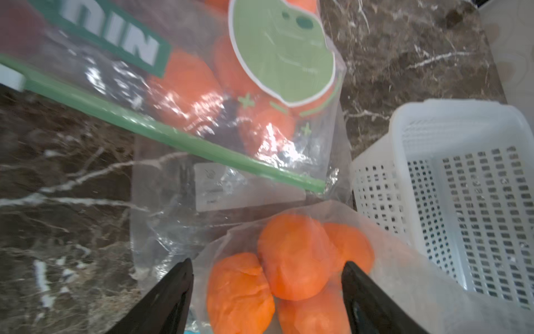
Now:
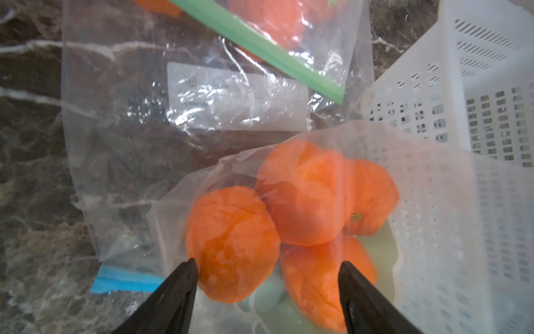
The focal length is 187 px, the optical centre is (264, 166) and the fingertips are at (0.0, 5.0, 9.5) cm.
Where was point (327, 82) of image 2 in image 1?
[310, 179]
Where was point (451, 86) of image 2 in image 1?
[403, 184]
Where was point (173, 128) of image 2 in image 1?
[198, 211]
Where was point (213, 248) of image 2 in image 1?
[225, 307]
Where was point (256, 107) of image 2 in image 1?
[261, 187]
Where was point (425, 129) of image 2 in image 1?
[393, 210]
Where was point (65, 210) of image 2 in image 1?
[125, 280]
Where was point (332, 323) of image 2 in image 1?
out of view
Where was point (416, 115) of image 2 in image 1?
[387, 196]
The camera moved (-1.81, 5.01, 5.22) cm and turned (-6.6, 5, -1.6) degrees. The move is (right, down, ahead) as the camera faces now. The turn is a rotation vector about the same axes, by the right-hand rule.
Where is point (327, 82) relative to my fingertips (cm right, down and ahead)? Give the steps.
Same point in image 1: (310, 179)
Lens distortion: small, but non-square pixels can throw off triangulation
Depth by eye ≈ 14.2 cm
Right of the camera ≈ 4.8 cm
Down from the camera ≈ -6.0 cm
Offset = (right, down, depth) − fingertips = (4.8, -6.0, 14.2) − (0.0, 5.0, 9.5) = (4.8, -11.0, 4.7) cm
Would closing now pinch that exact spot? no
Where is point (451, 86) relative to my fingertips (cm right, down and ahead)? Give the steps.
Same point in image 1: (403, 184)
Lens distortion: small
Corrected for the turn = (403, 184) rotated by (6.6, -5, 1.6) degrees = (378, 165)
Parallax in y = 165 − 86 = 79 px
Pixels from centre = 165 − 166 = -1 px
Depth = (focal length × move down − pixels from centre × move ahead) / parallax = (187 × 5.01 − (-1) × 5.22) / 79 = (936.87 − (-5.22)) / 79 = 942.09 / 79 = 11.9 cm
Right of the camera ≈ 11.9 cm
Down from the camera ≈ -4.8 cm
Offset = (right, down, depth) − fingertips = (11.9, -4.8, 11.9) − (0.0, 5.0, 9.5) = (11.9, -9.8, 2.4) cm
Would closing now pinch that exact spot? no
